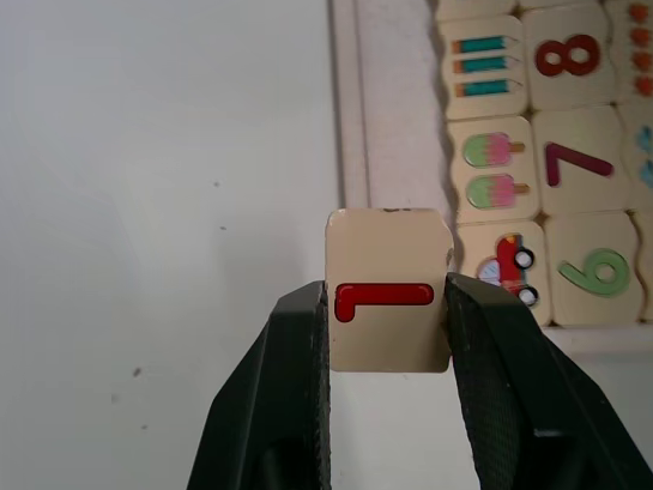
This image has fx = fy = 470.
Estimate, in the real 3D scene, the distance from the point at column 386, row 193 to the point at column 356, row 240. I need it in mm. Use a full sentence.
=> From the point at column 386, row 193 to the point at column 356, row 240 it is 68 mm.
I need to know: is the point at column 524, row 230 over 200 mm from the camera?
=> no
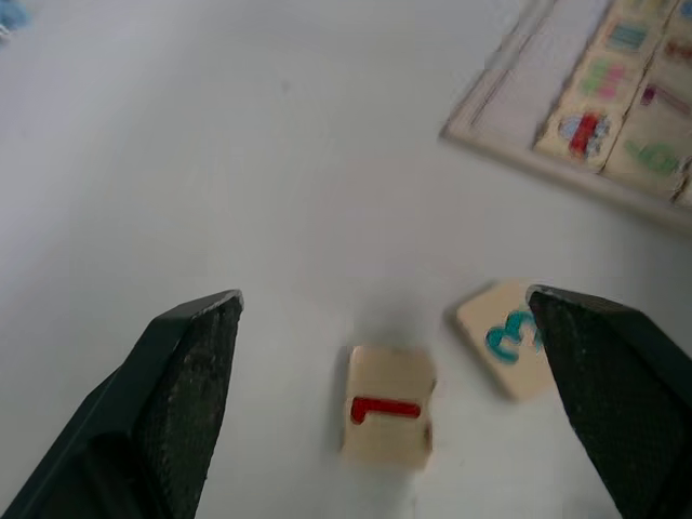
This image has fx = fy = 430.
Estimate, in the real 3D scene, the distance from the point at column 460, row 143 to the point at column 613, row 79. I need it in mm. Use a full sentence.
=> From the point at column 460, row 143 to the point at column 613, row 79 it is 87 mm.
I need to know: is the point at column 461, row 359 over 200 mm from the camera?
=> no
